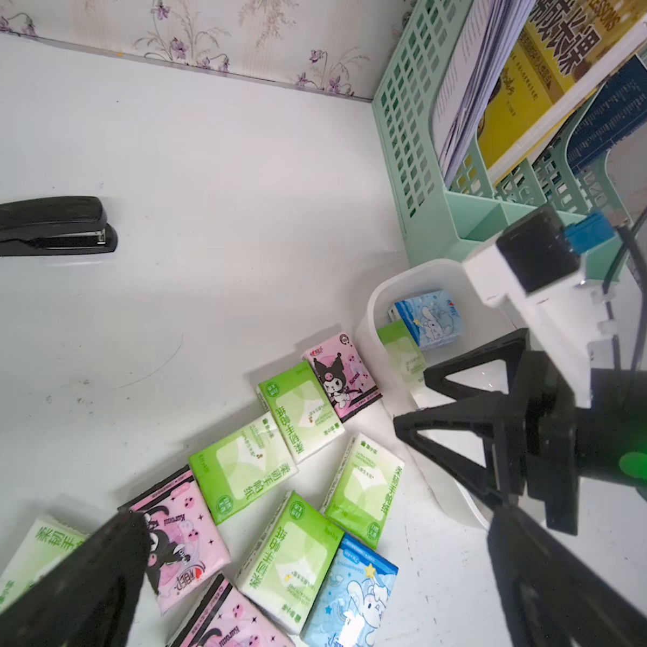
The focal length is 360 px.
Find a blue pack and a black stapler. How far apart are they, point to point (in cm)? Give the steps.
Blue pack: pixel (347, 612), depth ≈ 27.1 cm
Black stapler: pixel (45, 225), depth ≈ 31.2 cm
Gap across the image ≈ 38.1 cm
Depth gap = 31.2 - 27.1 = 4.1 cm
Total distance = √(gap across the image² + depth gap²) = √(38.1² + 4.1²) = 38.3 cm
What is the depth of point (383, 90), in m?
0.562
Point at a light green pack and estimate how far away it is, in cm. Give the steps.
Position in the image: (286, 564)
Opposite edges: (258, 541), (322, 581)
Apparent size = √((322 - 258)² + (581 - 541)²) = 75 px
Actual size ≈ 5.6 cm
Distance from the camera = focal length · actual size / apparent size = 360 · 5.6 / 75 = 26.9 cm
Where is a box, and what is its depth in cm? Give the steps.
Position in the image: (293, 396)
Opposite edges: (277, 424), (327, 396)
Apparent size = √((327 - 277)² + (424 - 396)²) = 57 px
Actual size ≈ 5.1 cm
Distance from the camera = focal length · actual size / apparent size = 360 · 5.1 / 57 = 32.2 cm
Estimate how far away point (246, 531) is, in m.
0.298
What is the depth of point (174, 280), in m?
0.367
